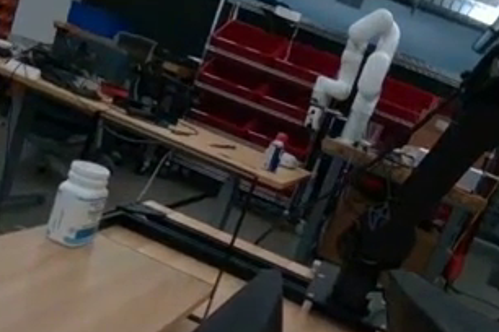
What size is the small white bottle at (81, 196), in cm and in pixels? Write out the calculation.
Physical size ≈ 8.9 cm
Edges: (66, 244), (92, 163)
Size in pixels = sqrt((92 - 66)^2 + (244 - 163)^2) = 85 px
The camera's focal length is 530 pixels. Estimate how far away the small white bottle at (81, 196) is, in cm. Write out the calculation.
Distance = focal length * physical size / size in pixels = 530 * 8.9 / 85 = 55.5 cm
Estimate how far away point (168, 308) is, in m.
0.51
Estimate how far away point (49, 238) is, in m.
0.55
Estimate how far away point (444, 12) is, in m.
4.93
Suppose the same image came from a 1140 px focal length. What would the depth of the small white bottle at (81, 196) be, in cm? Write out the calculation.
Distance = focal length * physical size / size in pixels = 1140 * 8.9 / 85 = 119.4 cm
